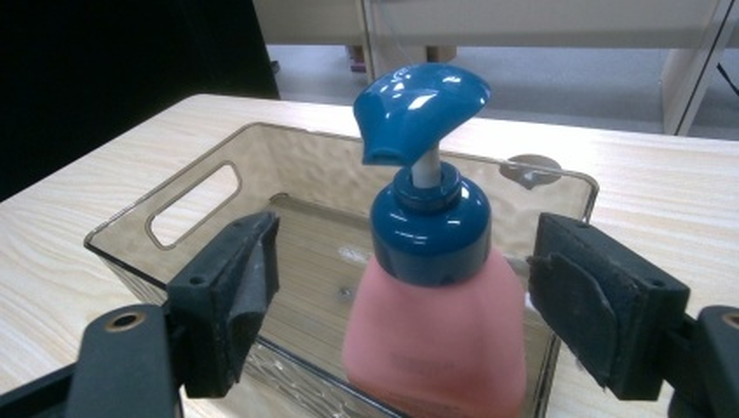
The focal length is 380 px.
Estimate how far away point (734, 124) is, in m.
1.351
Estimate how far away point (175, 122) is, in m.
0.541
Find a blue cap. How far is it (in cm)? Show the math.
Position in the image: (429, 220)
Edges: (421, 65), (424, 284)
Size in pixels = √((424 - 421)² + (284 - 65)²) = 219 px
Physical size ≈ 6.2 cm
Depth = focal length × physical size / size in pixels = 380 × 6.2 / 219 = 10.8 cm
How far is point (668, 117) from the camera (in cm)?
136.4
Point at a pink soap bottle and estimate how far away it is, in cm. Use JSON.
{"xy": [434, 337], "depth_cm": 11.8}
